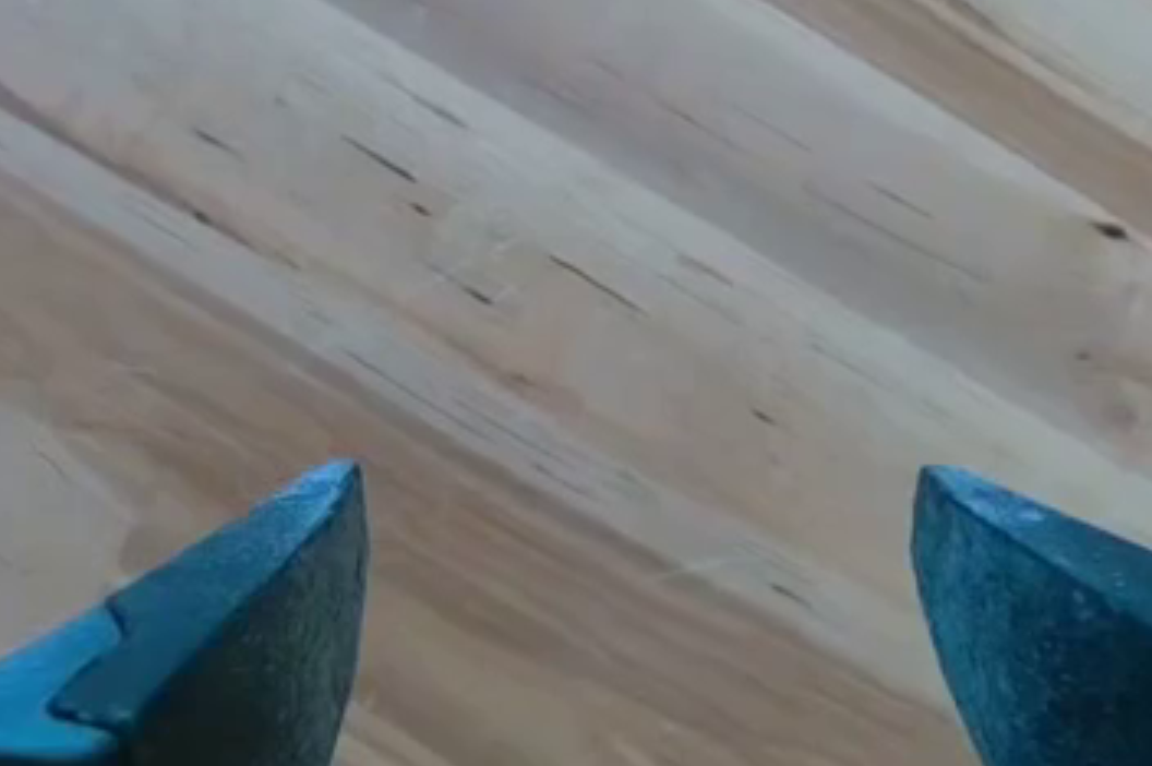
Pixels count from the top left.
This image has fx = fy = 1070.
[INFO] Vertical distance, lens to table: 19.5cm.
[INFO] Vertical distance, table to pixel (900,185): 0.0cm.
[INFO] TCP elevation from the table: 8.7cm.
